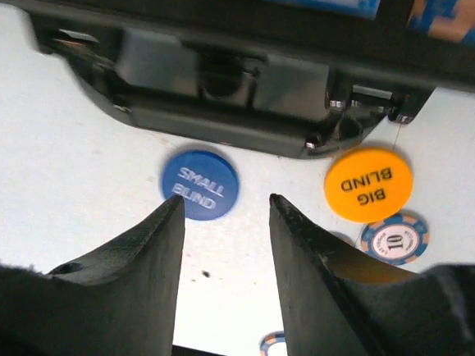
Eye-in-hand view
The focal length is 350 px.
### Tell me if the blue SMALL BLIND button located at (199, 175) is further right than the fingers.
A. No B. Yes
A.

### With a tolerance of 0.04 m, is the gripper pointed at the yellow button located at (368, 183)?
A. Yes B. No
B.

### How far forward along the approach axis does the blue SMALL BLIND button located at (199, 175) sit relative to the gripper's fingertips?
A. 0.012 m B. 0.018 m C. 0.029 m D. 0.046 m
D.

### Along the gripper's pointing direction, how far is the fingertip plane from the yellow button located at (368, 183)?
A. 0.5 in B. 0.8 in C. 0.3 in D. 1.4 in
D.

